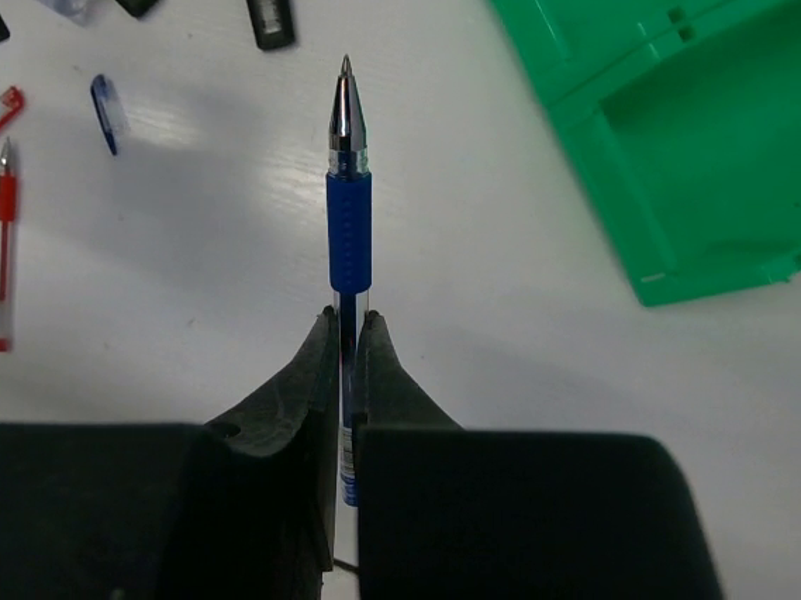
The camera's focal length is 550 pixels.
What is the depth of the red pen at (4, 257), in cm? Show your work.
True span ≈ 13.7 cm
Edges: (1, 351), (8, 139)
Apparent span = √((8 − 1)² + (351 − 139)²) = 212 px
Distance = focal length × true span ÷ apparent span = 550 × 13.7 ÷ 212 = 35.5 cm
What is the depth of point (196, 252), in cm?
34.4
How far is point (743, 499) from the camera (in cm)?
31.8
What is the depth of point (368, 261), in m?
0.134
